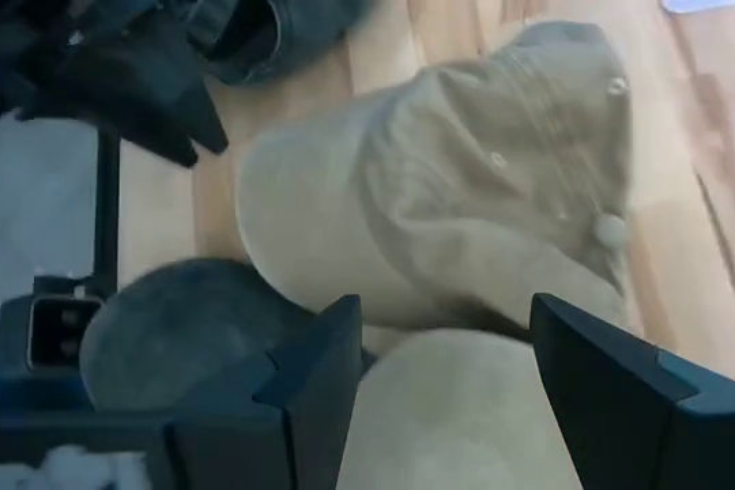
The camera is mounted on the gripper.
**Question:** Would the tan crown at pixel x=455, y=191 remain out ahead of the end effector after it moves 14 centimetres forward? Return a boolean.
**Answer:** false

